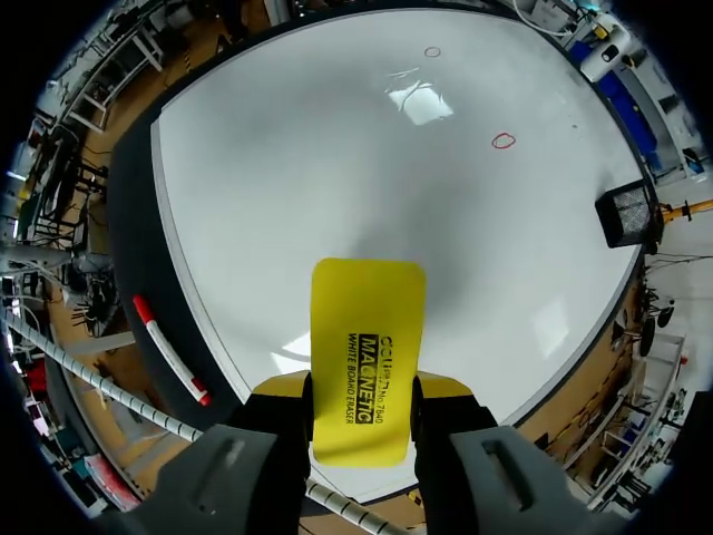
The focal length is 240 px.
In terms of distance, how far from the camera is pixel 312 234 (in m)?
0.182

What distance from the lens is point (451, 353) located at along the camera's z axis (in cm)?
18.0

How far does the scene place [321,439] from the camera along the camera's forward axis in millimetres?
90

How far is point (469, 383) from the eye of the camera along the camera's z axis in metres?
0.179

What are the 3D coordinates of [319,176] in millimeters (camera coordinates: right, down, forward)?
(-36, -81, 184)

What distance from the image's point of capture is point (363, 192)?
0.184 metres

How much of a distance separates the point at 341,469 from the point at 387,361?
180 mm

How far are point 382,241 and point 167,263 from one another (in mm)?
217

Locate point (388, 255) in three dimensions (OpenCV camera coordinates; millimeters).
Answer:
(20, -13, 182)

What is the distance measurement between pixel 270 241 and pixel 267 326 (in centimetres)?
6.9

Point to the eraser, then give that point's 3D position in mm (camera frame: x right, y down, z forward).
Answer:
(368, 347), at (2, 31, 94)

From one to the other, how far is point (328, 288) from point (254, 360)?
0.131 metres

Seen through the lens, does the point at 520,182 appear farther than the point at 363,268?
Yes

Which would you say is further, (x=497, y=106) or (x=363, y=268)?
(x=497, y=106)

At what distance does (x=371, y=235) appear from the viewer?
0.599 feet

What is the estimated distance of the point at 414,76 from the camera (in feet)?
0.627

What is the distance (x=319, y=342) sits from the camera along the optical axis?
0.095 meters

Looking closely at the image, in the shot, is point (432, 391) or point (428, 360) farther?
point (428, 360)
